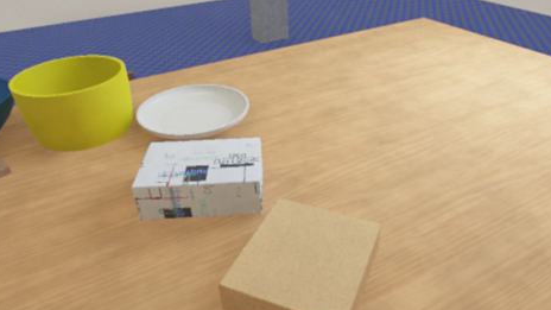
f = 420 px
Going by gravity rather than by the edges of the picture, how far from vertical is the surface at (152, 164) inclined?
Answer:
90°
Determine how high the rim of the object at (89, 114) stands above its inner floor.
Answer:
3.2 inches
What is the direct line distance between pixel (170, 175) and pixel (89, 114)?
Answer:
7.4 inches
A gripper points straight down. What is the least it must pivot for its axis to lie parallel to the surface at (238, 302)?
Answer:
0°
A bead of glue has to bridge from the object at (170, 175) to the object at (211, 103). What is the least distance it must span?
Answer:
2.3 inches
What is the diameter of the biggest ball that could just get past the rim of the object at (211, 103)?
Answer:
6.4 inches
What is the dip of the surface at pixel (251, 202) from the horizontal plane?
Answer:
90°
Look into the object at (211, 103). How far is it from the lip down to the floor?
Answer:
0.8 inches
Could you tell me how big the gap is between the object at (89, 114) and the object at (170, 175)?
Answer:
4.4 inches
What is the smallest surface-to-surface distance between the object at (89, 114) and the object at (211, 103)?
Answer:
0.3 inches
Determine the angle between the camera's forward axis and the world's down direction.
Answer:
57°
